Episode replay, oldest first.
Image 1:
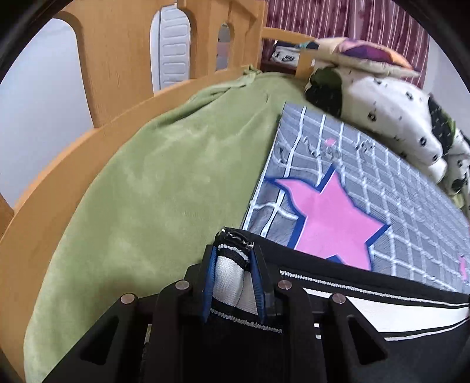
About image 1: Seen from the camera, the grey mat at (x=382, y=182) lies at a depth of 23.3 cm.
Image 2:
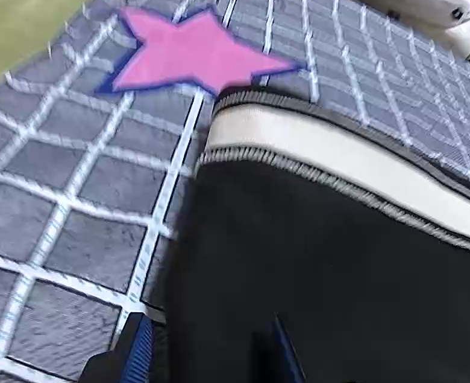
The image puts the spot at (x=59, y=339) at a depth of 11.3 cm.
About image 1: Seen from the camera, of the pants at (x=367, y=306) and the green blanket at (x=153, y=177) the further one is the green blanket.
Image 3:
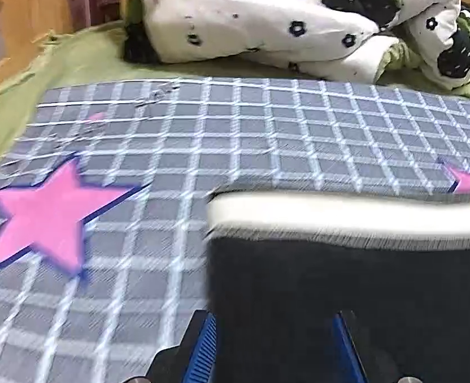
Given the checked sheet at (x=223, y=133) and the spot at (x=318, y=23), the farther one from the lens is the spot at (x=318, y=23).
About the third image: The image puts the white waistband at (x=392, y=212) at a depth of 23.1 cm.
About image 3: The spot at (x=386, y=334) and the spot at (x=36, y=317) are 23.8 cm apart.
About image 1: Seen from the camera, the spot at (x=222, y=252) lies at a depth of 11.8 cm.
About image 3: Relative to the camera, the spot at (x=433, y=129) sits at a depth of 44.4 cm.
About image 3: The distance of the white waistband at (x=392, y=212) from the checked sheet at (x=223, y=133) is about 23.3 cm.
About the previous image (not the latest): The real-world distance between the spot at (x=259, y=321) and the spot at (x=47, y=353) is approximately 7.6 cm.
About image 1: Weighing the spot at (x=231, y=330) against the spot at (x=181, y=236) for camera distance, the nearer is the spot at (x=231, y=330).
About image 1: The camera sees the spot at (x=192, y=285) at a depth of 7.6 cm.
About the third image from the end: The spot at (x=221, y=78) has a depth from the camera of 42.4 cm.
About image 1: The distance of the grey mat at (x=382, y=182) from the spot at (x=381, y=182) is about 0.3 cm.
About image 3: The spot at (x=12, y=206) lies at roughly 30.5 cm from the camera.
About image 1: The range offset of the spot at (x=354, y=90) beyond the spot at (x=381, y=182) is 8.2 cm.
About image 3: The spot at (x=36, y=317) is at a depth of 21.4 cm.
